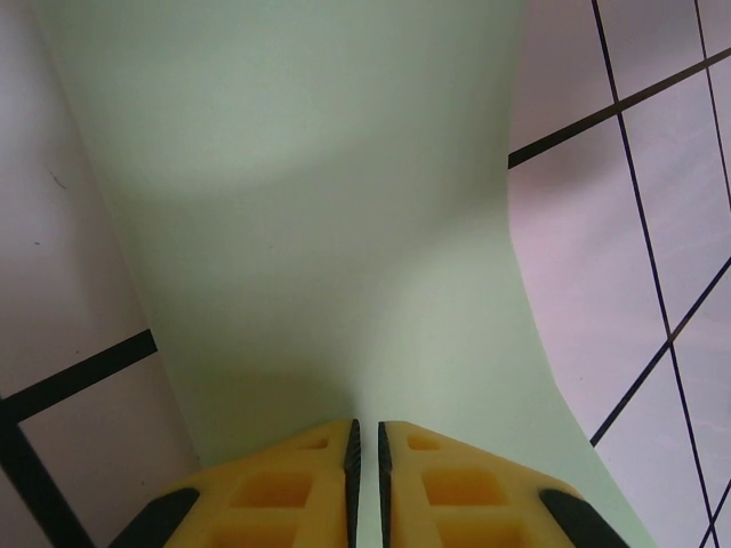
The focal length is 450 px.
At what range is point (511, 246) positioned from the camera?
129mm

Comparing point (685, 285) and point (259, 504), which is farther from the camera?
point (685, 285)

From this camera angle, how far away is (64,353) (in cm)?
6.8

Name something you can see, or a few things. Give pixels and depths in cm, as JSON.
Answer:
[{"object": "paper", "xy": [321, 206], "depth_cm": 9.2}]

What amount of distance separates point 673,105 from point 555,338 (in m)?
0.134

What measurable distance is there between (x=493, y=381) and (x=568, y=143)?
0.273ft

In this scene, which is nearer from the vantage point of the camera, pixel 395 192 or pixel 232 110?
pixel 232 110

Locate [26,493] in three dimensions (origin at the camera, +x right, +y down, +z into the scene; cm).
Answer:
(-4.9, 3.1, 6.5)

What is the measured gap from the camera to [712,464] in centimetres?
21.5

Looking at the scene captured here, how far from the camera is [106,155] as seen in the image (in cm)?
7.0

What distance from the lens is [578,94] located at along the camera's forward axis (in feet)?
0.499

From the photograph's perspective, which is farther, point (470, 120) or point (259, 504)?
point (470, 120)

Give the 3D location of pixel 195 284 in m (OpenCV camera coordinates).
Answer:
(-0.029, 0.001, 0.078)

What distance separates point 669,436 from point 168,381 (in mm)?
204

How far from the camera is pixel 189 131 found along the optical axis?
7.7cm

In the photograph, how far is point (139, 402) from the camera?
73 millimetres

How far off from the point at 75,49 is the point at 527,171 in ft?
0.374

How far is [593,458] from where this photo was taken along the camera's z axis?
154 millimetres
